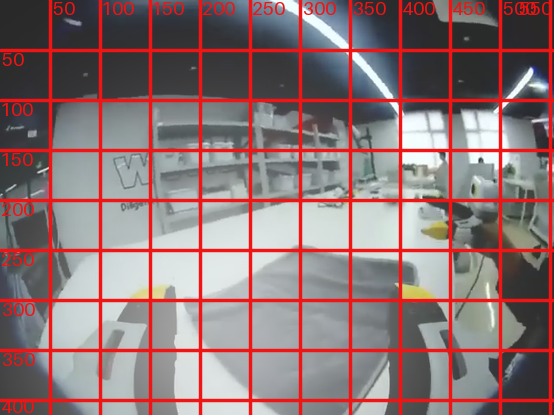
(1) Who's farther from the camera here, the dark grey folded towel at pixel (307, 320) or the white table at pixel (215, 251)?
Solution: It would be the white table.
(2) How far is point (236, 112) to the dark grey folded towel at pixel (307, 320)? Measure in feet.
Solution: The distance is about 12.4 feet.
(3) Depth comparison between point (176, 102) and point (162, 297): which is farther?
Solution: That would be point (176, 102).
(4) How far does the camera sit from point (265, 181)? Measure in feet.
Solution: 9.2 feet from the camera.
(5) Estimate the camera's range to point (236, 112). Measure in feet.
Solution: 10.7 feet.
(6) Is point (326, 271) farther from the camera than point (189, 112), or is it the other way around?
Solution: Point (189, 112), by depth.
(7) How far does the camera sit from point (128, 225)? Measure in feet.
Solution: The depth is 6.6 feet.
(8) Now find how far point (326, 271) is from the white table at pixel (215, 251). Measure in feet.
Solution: Just about 1.3 feet.
